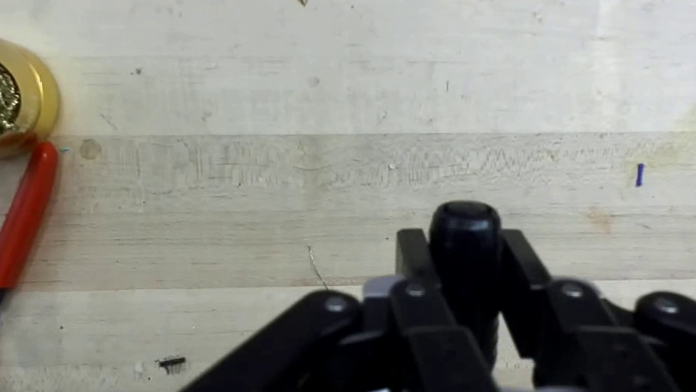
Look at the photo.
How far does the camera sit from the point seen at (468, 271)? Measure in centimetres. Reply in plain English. The estimated depth of the point seen at (468, 271) from the camera is 15.5 cm.
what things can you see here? a black gripper holding a dark rounded object, a red handle, and part of a round gold-coloured container, all over a pale wooden surface.
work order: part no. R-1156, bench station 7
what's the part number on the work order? R-1156
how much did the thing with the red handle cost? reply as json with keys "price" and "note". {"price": null, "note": "can't tell the price from a photo"}
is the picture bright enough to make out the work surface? yes, it's brightly lit
